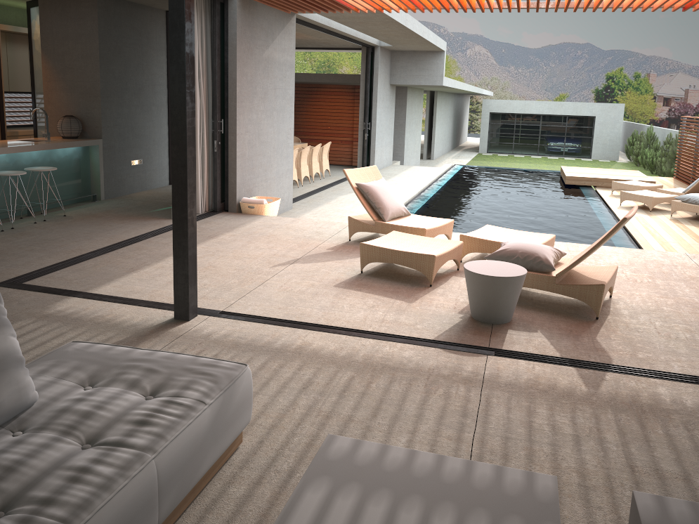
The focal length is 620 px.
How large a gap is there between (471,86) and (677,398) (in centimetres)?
2279

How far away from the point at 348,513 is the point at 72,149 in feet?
26.1

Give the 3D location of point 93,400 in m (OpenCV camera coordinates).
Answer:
(-1.01, 0.54, 2.49)

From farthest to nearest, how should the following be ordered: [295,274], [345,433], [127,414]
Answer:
[295,274], [345,433], [127,414]

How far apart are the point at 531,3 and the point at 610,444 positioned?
6.11 meters

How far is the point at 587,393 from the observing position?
3635mm

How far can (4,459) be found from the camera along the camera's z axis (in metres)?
2.09

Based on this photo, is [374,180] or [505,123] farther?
[505,123]

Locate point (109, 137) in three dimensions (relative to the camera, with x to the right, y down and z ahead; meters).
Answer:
(-3.58, -1.86, 9.13)

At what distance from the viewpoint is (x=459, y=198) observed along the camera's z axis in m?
12.6

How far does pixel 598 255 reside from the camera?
6955 mm

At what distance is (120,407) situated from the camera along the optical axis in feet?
8.11

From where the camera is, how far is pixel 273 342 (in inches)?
165

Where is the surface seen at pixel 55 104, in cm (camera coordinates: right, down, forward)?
(-438, -234, 905)

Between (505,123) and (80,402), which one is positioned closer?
(80,402)

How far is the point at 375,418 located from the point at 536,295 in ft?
8.84

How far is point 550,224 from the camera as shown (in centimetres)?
1023

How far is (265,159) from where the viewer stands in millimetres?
9391

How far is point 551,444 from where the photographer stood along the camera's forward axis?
122 inches

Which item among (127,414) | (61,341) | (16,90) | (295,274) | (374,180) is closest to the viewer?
(127,414)

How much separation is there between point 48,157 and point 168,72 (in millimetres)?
2956

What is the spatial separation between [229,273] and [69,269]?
1461mm

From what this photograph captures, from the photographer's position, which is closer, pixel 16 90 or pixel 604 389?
pixel 604 389
